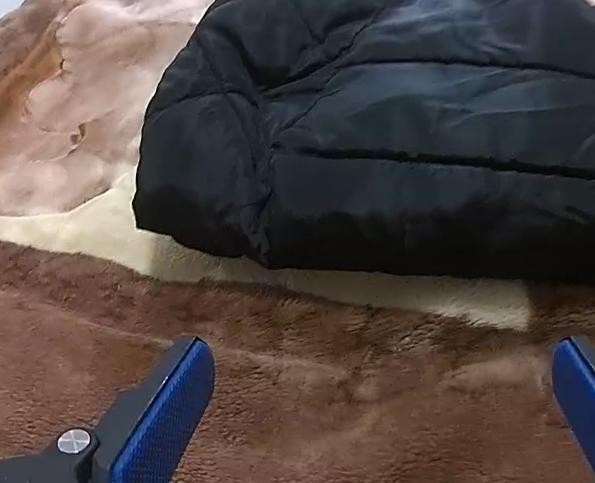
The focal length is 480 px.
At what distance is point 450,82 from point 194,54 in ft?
0.62

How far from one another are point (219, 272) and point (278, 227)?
0.07 metres

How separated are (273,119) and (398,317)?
15.3cm

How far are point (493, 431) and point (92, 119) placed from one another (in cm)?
47.2

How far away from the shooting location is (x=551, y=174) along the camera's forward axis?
0.24 m

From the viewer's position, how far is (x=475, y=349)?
0.27 meters

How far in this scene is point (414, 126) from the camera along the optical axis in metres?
0.26

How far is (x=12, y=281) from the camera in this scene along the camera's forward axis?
1.153ft

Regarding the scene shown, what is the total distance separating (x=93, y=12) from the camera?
0.58m

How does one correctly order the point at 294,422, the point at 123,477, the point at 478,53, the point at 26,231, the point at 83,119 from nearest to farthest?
the point at 123,477 < the point at 294,422 < the point at 478,53 < the point at 26,231 < the point at 83,119

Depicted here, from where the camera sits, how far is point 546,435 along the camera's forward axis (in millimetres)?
215

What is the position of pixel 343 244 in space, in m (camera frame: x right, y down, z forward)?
(0.027, 0.002, 0.278)

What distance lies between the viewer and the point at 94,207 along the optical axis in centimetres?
39.5

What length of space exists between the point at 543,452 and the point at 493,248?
0.12 metres

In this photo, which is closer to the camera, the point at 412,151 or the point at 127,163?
the point at 412,151

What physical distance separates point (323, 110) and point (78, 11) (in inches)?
20.18

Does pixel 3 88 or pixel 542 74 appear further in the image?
pixel 3 88

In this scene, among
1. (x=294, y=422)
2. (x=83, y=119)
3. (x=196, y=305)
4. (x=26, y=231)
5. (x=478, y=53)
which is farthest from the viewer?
(x=83, y=119)

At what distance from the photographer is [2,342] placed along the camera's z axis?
0.26 metres

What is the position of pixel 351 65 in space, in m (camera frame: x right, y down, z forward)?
(0.035, -0.121, 0.314)

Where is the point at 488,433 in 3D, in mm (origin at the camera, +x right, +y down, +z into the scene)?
(93, 100, 215)

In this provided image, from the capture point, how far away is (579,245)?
0.780ft

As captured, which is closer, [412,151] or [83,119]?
[412,151]
